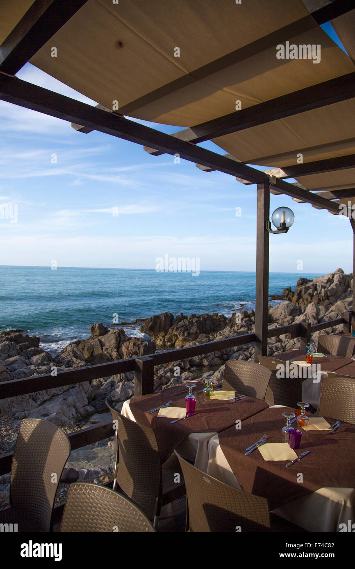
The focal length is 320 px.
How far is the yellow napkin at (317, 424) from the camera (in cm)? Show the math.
Endpoints: (301, 427), (330, 426)
True size ≈ 17.6 cm
Size in the image = √((330 - 301)² + (427 - 426)²) = 29 px
Depth = focal length · true size / size in the image = 320 · 17.6 / 29 = 194.2 cm
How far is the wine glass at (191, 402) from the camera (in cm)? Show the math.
Endpoints: (190, 382), (191, 416)
True size ≈ 21.5 cm
Size in the image = √((191 - 190)² + (416 - 382)²) = 34 px
Depth = focal length · true size / size in the image = 320 · 21.5 / 34 = 202.4 cm
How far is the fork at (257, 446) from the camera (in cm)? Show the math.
Endpoints: (244, 454), (267, 436)
True size ≈ 15.5 cm
Size in the image = √((267 - 244)² + (454 - 436)²) = 29 px
Depth = focal length · true size / size in the image = 320 · 15.5 / 29 = 171.0 cm
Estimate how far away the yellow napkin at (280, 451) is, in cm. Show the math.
Endpoints: (259, 451), (295, 452)
True size ≈ 18.7 cm
Size in the image = √((295 - 259)² + (452 - 451)²) = 36 px
Depth = focal length · true size / size in the image = 320 · 18.7 / 36 = 166.2 cm
